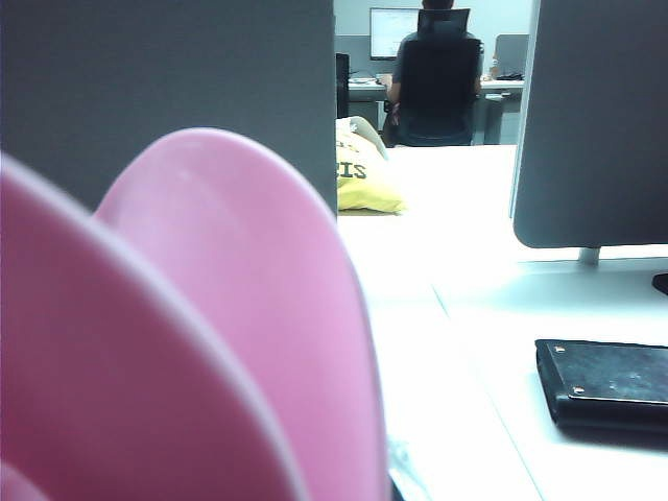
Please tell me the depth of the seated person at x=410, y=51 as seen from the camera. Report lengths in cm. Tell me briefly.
Maybe 288.5 centimetres.
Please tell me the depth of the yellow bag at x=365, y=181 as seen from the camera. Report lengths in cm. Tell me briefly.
Maybe 73.1 centimetres.
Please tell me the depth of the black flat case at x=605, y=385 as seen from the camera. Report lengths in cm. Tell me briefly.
Maybe 31.7 centimetres.
